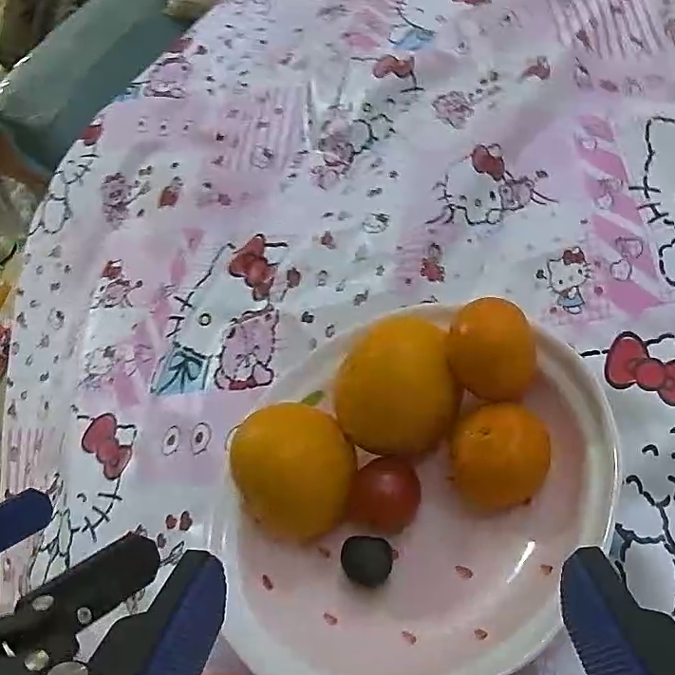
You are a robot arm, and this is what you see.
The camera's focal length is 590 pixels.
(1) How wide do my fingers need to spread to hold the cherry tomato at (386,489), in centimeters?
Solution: 3.0 centimeters.
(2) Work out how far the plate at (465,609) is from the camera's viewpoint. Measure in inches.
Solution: 9.1 inches.
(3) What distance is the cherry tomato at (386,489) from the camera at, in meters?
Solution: 0.255 meters.
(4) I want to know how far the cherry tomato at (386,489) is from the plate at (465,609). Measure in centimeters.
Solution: 6.2 centimeters.
